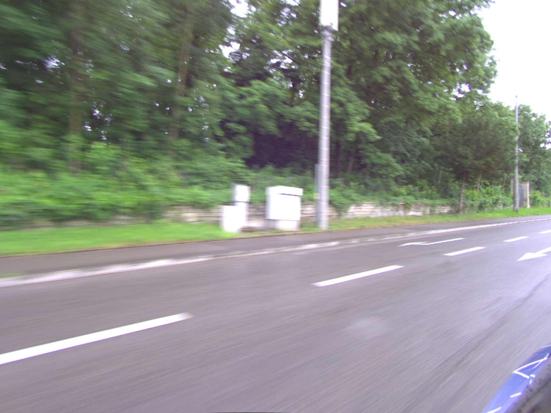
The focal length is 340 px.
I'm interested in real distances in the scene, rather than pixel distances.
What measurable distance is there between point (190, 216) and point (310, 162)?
46.9ft

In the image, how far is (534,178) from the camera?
55438 mm

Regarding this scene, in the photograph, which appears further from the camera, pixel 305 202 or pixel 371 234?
pixel 305 202

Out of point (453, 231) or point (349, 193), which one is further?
point (349, 193)

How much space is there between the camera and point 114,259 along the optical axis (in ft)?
25.0

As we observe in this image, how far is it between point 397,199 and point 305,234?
11.9m

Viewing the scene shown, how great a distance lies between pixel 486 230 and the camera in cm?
1868

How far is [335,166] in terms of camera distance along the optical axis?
29404mm

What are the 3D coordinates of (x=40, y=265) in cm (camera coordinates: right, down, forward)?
(-490, 120, 680)

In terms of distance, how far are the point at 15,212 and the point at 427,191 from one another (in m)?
26.8

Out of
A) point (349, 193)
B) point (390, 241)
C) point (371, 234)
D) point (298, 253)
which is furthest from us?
point (349, 193)

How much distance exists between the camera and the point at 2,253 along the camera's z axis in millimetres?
7594

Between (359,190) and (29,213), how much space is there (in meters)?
18.6

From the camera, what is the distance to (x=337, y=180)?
21.8 m

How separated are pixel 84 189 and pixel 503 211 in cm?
3792

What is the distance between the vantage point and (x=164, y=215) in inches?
491

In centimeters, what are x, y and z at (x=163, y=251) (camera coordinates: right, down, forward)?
(-302, 117, 898)

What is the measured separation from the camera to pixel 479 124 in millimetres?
27762

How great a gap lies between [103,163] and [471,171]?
27672mm

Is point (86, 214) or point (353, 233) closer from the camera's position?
point (86, 214)

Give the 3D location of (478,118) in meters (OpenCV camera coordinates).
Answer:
(16.20, -6.75, 28.60)

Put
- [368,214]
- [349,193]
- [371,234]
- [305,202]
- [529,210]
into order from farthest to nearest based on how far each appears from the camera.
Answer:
[529,210]
[368,214]
[349,193]
[305,202]
[371,234]

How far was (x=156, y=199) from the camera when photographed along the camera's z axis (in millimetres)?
12037
